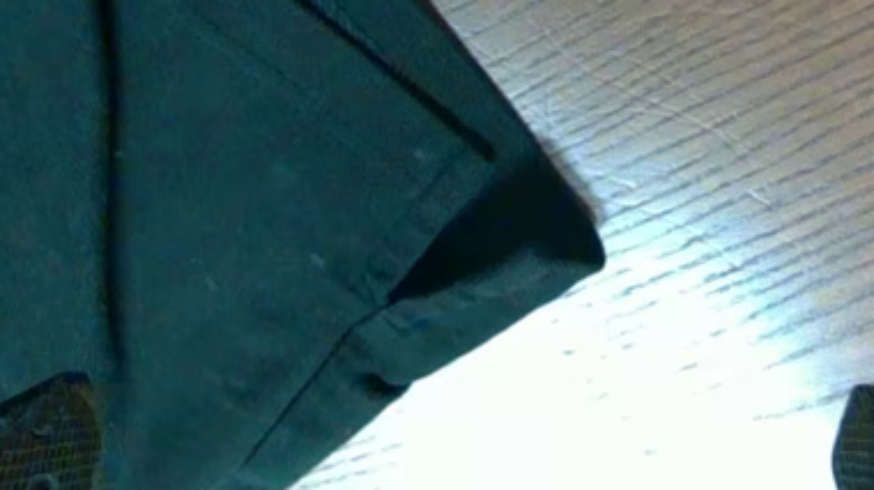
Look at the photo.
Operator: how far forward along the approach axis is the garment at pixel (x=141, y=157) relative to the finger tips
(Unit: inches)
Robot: 3.7 in
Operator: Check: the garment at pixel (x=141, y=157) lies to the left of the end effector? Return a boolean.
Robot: True
